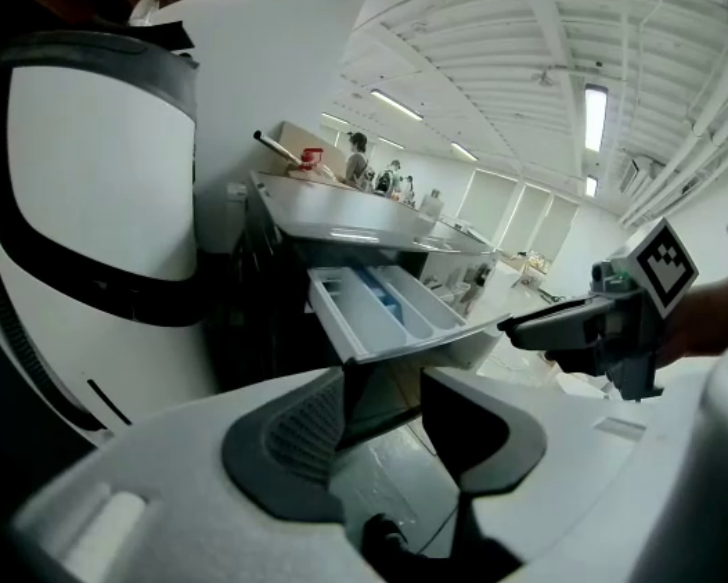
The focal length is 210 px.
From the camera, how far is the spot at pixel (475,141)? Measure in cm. Approximately 384.3 cm.
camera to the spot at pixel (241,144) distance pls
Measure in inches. 44.1 in, roughly.
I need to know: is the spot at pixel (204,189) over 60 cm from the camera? yes
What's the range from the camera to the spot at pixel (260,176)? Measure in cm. It's about 48.9 cm away.
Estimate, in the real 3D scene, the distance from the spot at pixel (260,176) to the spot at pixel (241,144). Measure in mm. Somewhere around 1077 mm.
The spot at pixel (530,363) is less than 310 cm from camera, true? yes
